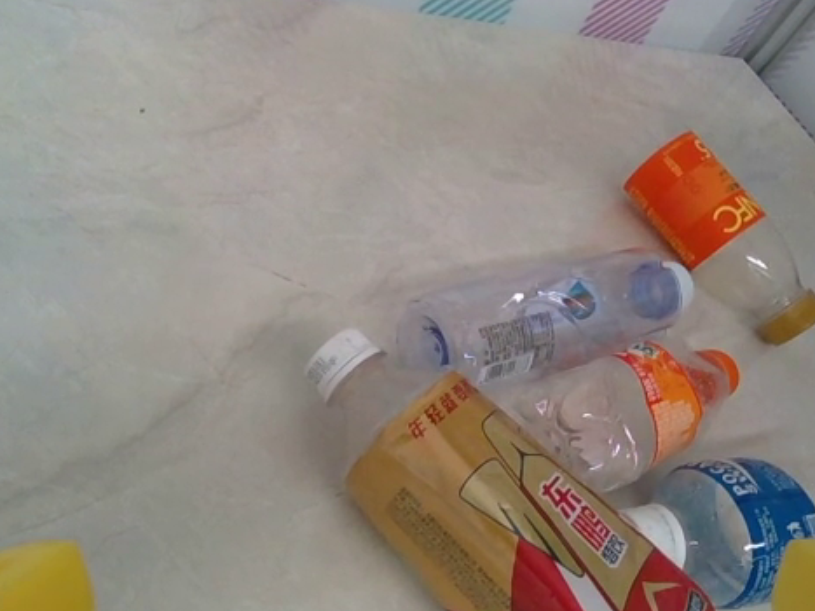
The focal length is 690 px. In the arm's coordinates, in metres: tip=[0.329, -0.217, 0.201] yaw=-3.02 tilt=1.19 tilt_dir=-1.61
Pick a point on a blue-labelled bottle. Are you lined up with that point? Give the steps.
Blue-labelled bottle: pixel (742, 526)
Spot straight below the gripper: below the picture
Error right in the picture: about 0.185 m
Error up in the picture: about 0.083 m
Picture right, in the arm's axes = (cos(yaw), sin(yaw)) = (cos(-3.02), sin(-3.02)) = (-0.993, -0.121)
Picture up, in the arm's axes = (-sin(yaw), cos(yaw)) = (0.121, -0.993)
Move = error right * picture right + error up * picture up = 0.185 * (-0.993, -0.121) + 0.083 * (0.121, -0.993) = (-0.174, -0.105) m
Goal = tip + move = (0.329, -0.217) + (-0.174, -0.105) = (0.155, -0.322) m
Distance to move = sqrt((-0.174)^2 + (-0.105)^2) = 0.203 m
Lined up (within 0.02 m)? 0.203 >= 0.02, so no
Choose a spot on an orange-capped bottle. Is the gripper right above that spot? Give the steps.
Orange-capped bottle: pixel (629, 412)
Spot straight below the gripper: below the picture
Error right in the picture: about 0.142 m
Error up in the picture: about 0.130 m
Picture right, in the arm's axes = (cos(yaw), sin(yaw)) = (cos(-3.02), sin(-3.02)) = (-0.993, -0.121)
Picture up, in the arm's axes = (-sin(yaw), cos(yaw)) = (0.121, -0.993)
Move = error right * picture right + error up * picture up = 0.142 * (-0.993, -0.121) + 0.130 * (0.121, -0.993) = (-0.125, -0.146) m
Goal = tip + move = (0.329, -0.217) + (-0.125, -0.146) = (0.204, -0.363) m
Distance to move = sqrt((-0.125)^2 + (-0.146)^2) = 0.192 m
Lined up (within 0.02 m)? 0.192 >= 0.02, so no
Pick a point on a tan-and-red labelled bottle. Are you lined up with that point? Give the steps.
Tan-and-red labelled bottle: pixel (533, 569)
Spot straight below the gripper: below the picture
Error right in the picture: about 0.084 m
Error up in the picture: about 0.052 m
Picture right, in the arm's axes = (cos(yaw), sin(yaw)) = (cos(-3.02), sin(-3.02)) = (-0.993, -0.121)
Picture up, in the arm's axes = (-sin(yaw), cos(yaw)) = (0.121, -0.993)
Move = error right * picture right + error up * picture up = 0.084 * (-0.993, -0.121) + 0.052 * (0.121, -0.993) = (-0.077, -0.062) m
Goal = tip + move = (0.329, -0.217) + (-0.077, -0.062) = (0.252, -0.279) m
Distance to move = sqrt((-0.077)^2 + (-0.062)^2) = 0.099 m
Lined up (within 0.02 m)? 0.099 >= 0.02, so no
